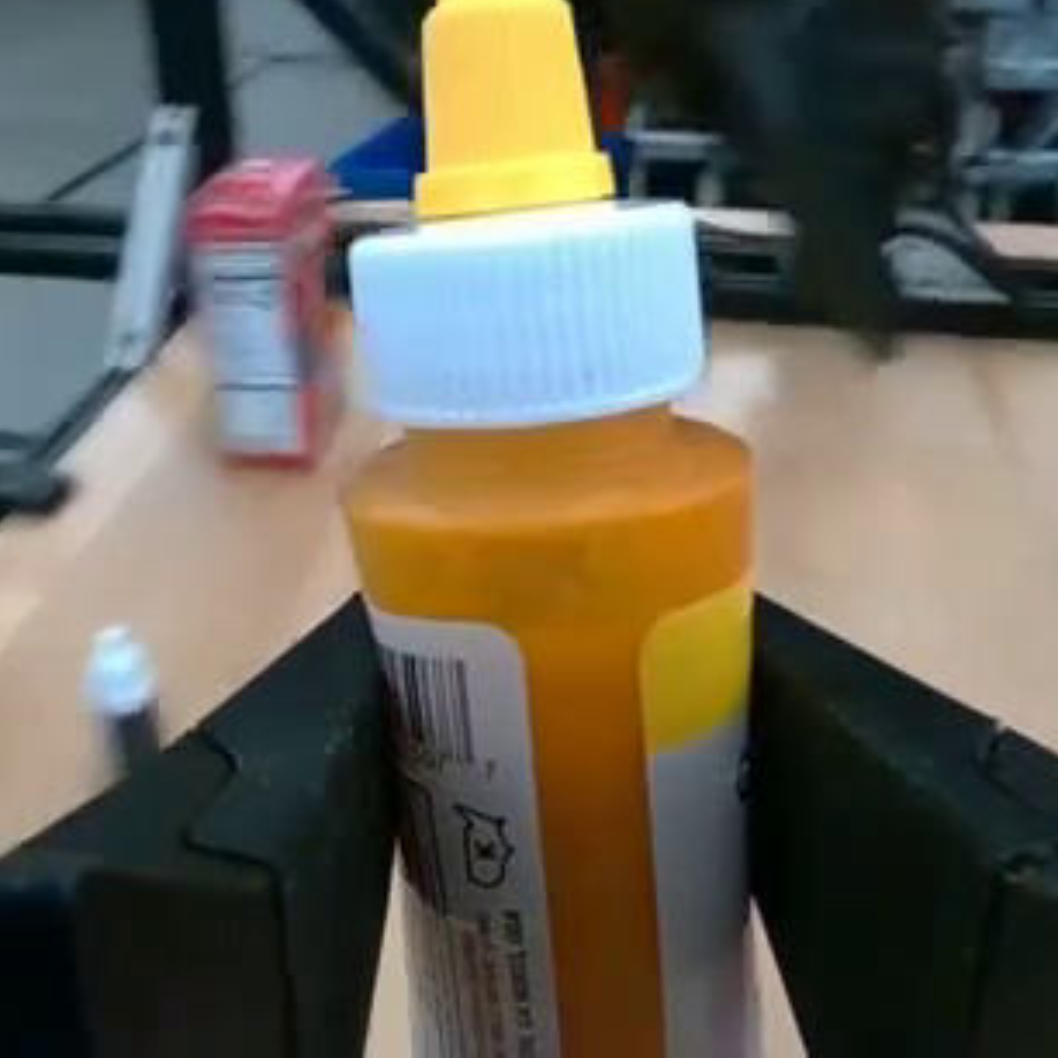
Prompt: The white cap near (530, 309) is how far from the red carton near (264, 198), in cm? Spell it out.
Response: Thirty-eight centimetres.

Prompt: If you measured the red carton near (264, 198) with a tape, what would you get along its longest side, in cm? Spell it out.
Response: Thirteen centimetres.

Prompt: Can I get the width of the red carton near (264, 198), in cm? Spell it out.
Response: Six centimetres.

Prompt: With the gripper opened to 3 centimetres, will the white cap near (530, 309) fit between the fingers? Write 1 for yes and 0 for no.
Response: 1

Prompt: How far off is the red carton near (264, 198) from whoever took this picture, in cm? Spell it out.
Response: Forty-four centimetres.

